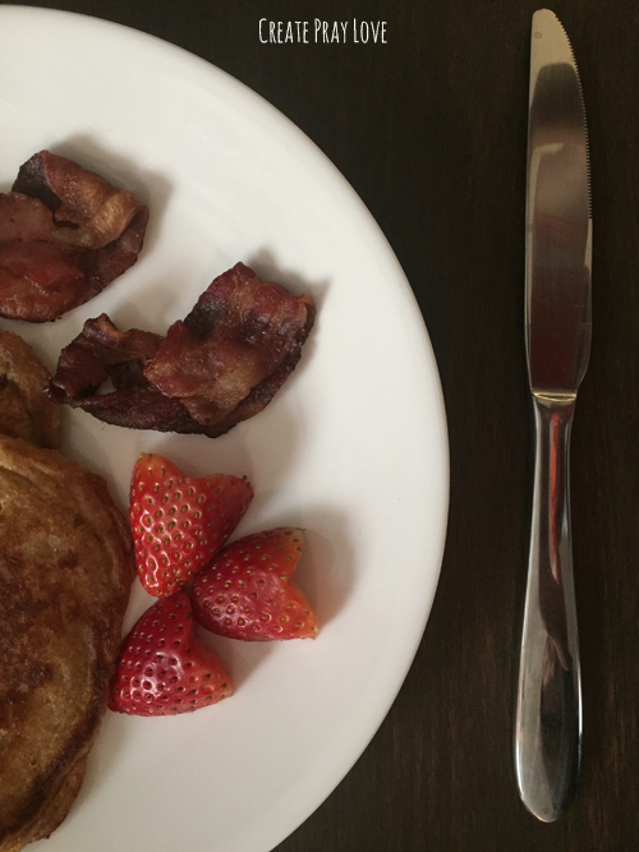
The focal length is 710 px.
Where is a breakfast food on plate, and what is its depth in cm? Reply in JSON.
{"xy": [192, 360], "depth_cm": 19.7}
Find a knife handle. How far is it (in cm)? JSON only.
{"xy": [550, 631], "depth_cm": 20.3}
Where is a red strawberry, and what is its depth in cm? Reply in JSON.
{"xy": [180, 520], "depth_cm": 19.3}
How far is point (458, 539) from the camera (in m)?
0.21
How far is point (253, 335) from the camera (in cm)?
20.1
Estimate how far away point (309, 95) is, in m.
0.22
